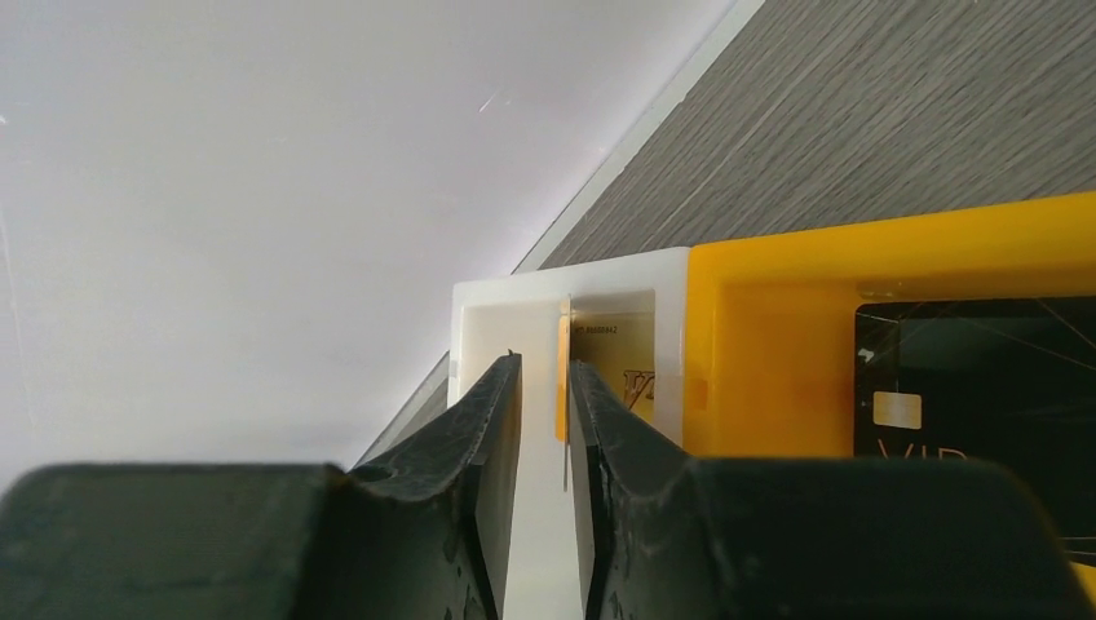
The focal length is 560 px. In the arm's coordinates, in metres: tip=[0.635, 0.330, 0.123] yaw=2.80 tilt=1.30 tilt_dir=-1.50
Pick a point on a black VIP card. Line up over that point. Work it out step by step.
Black VIP card: at (976, 368)
Spot straight below the gripper: (760, 389)
Gap right in the image ≈ 0.075 m
Gap up in the image ≈ 0.000 m
Image right, in the arm's axes = (cos(yaw), sin(yaw)) = (cos(2.80), sin(2.80)) = (-0.942, 0.335)
Image up, in the arm's axes = (-sin(yaw), cos(yaw)) = (-0.335, -0.942)
Move = gap right × image right + gap up × image up = 0.075 × (-0.942, 0.335) + 0.000 × (-0.335, -0.942) = (-0.071, 0.025) m
Target = tip + move = (0.635, 0.330) + (-0.071, 0.025) = (0.564, 0.355) m
Length of the move = √((-0.071)² + 0.025²) = 0.075 m
Lined up to begin with (within 0.02 m)? 0.075 ≥ 0.02, so no
